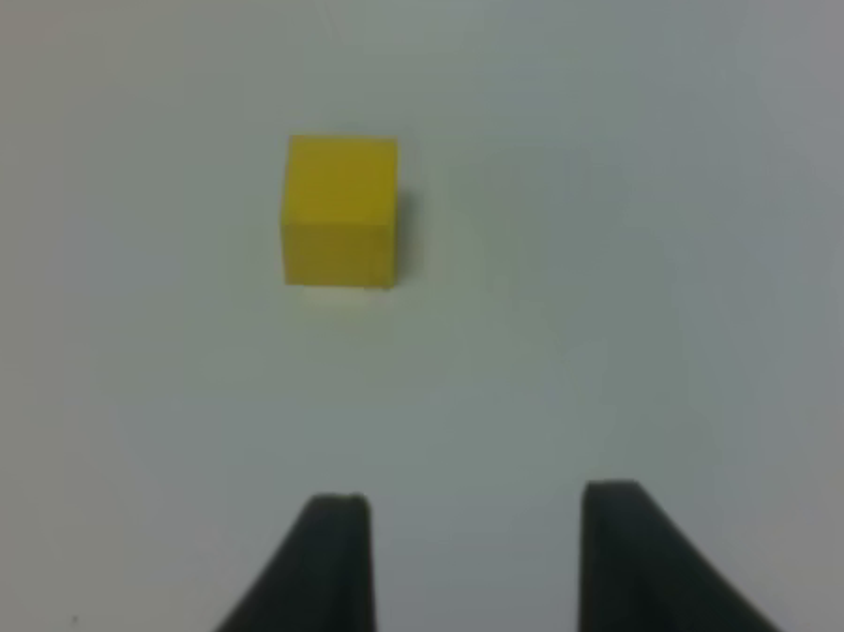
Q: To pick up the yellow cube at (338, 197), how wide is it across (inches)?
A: Looks like 1.5 in.
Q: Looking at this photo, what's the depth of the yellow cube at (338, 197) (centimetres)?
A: Depth: 39.6 cm.
